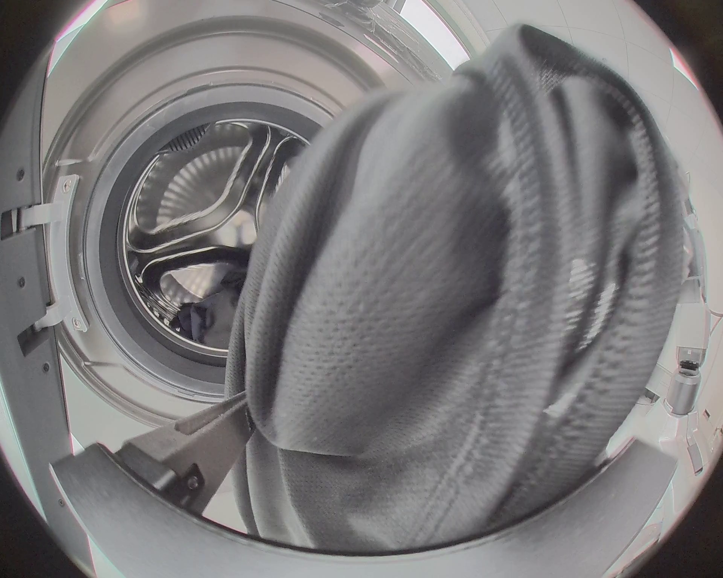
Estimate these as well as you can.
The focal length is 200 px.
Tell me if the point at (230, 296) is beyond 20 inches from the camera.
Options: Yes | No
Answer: No
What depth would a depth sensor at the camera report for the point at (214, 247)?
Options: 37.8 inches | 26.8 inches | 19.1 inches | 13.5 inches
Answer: 13.5 inches
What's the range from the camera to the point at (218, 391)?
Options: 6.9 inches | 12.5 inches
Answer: 6.9 inches
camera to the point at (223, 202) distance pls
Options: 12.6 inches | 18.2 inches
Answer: 12.6 inches
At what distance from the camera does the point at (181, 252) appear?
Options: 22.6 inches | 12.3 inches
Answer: 12.3 inches
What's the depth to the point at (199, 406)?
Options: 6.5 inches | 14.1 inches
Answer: 6.5 inches
